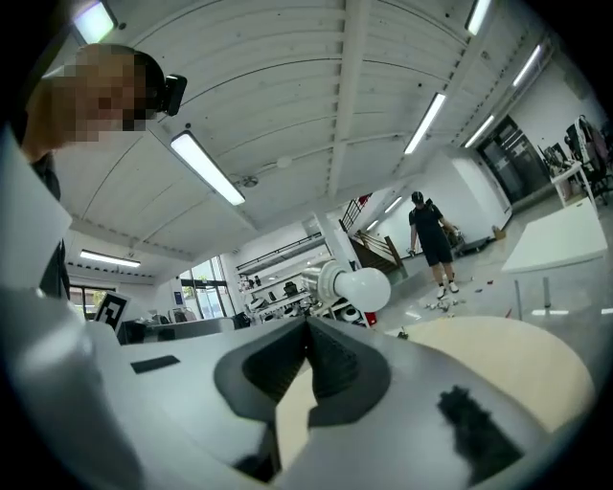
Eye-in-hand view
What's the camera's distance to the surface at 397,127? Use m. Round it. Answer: 1.90 m
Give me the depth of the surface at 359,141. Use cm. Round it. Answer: 203 cm
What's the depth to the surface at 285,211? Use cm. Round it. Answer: 330 cm
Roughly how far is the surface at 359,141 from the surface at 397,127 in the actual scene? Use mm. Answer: 839 mm
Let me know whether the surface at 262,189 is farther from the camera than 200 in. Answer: no
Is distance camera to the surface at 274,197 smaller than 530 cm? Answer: yes
